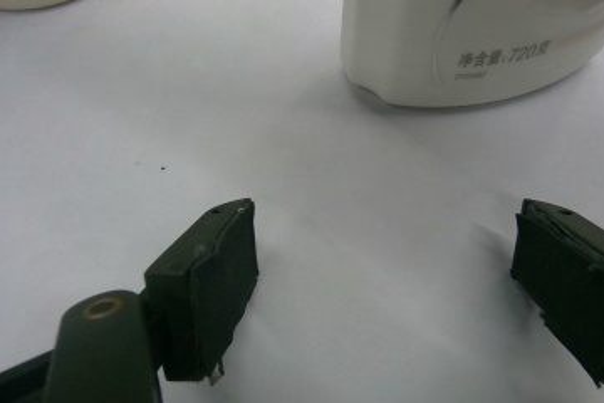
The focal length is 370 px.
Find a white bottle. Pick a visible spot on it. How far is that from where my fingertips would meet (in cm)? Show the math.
Where the fingertips would meet: at (382, 222), depth ~ 11.2 cm
White bottle: at (437, 52), depth ~ 10.7 cm
Forward = object depth - fingertip depth = 10.7 - 11.2 = -0.5 cm
Right of the fingertips ~ 1.6 cm
Down from the fingertips ~ -5.0 cm
Total distance = sqrt(forward**2 + right**2 + down**2) = sqrt((-0.5)**2 + 1.6**2 + (-5.0)**2) = 5.3 cm
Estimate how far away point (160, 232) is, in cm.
11.1
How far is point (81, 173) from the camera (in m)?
0.121
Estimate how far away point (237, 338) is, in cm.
9.6
